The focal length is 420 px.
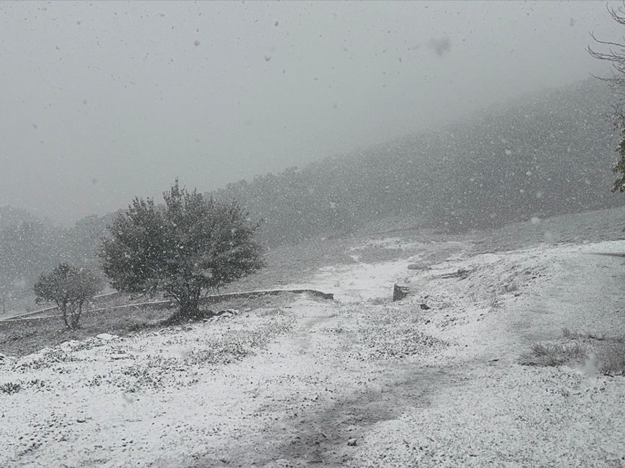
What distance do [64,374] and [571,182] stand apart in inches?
2511

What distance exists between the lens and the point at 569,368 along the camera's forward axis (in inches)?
342

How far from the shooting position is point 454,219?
55468 millimetres

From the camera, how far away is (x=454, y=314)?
16090 millimetres

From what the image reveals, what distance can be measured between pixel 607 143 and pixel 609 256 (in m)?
55.8

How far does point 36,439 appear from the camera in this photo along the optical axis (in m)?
6.94

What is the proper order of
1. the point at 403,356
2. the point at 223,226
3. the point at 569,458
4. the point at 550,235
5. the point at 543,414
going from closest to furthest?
1. the point at 569,458
2. the point at 543,414
3. the point at 403,356
4. the point at 223,226
5. the point at 550,235

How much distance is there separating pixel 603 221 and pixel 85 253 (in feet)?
218

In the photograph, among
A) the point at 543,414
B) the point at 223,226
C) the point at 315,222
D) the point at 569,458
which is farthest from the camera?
the point at 315,222

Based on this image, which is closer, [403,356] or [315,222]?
[403,356]

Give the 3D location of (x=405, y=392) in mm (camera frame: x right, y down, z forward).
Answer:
(1917, 3299, 8816)

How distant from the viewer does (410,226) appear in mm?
57221

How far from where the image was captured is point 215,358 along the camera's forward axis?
11.7 m

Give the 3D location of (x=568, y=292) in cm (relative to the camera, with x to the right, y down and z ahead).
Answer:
(868, 201, 1463)

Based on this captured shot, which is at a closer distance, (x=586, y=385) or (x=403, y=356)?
(x=586, y=385)

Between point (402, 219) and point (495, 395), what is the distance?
55.0 meters

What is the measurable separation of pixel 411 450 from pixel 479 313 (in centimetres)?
968

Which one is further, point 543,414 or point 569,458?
point 543,414

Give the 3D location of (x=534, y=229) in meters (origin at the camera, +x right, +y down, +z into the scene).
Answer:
(22.12, -0.42, 42.75)

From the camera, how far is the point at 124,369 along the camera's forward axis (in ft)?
35.5

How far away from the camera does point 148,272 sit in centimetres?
2121

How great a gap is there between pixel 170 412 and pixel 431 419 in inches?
192

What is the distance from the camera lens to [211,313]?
22.0 metres
